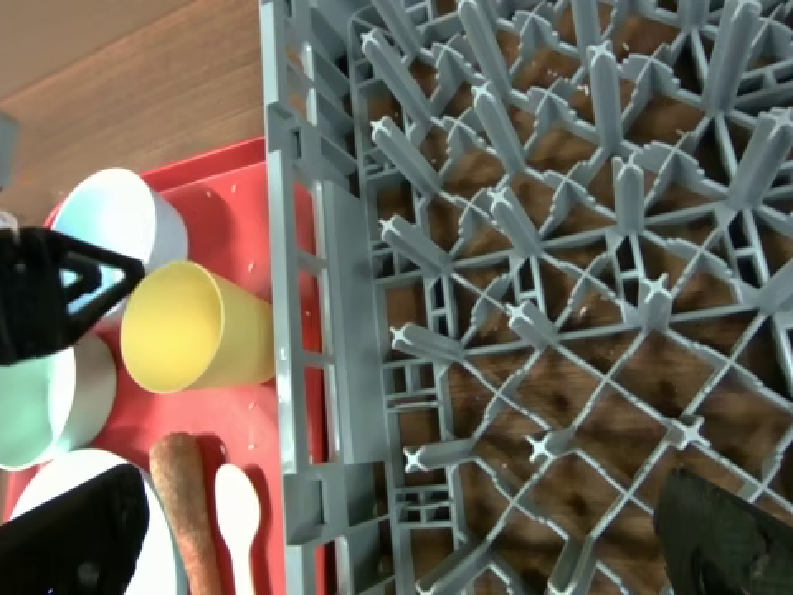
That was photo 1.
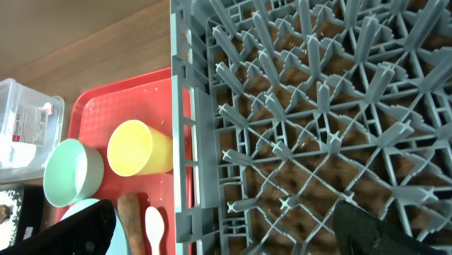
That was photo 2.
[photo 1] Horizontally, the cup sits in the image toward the left.
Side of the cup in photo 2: left.
